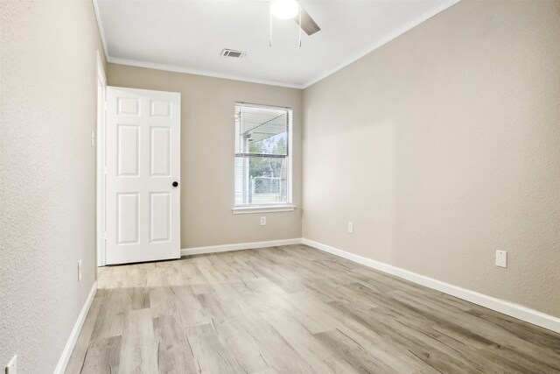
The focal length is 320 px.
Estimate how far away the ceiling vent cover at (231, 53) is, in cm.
368.0
